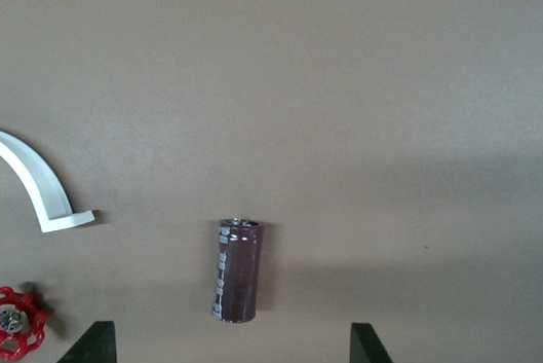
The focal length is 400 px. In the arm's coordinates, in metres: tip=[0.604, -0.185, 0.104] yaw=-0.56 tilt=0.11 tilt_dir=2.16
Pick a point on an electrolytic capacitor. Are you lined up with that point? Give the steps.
Electrolytic capacitor: pixel (239, 269)
Spot straight below the gripper: (255, 286)
Gap right in the picture ≈ -0.008 m
Gap up in the picture ≈ 0.011 m
Picture right, in the arm's axes = (cos(yaw), sin(yaw)) = (cos(-0.56), sin(-0.56)) = (0.847, -0.531)
Picture up, in the arm's axes = (-sin(yaw), cos(yaw)) = (0.531, 0.847)
Move = gap right · picture right + gap up · picture up = -0.008 · (0.847, -0.531) + 0.011 · (0.531, 0.847) = (-0.001, 0.014) m
Target = tip + move = (0.604, -0.185) + (-0.001, 0.014) = (0.603, -0.171) m
Distance to move = √((-0.001)² + 0.014²) = 0.014 m
Lined up (within 0.02 m)? 0.014 < 0.02, so yes
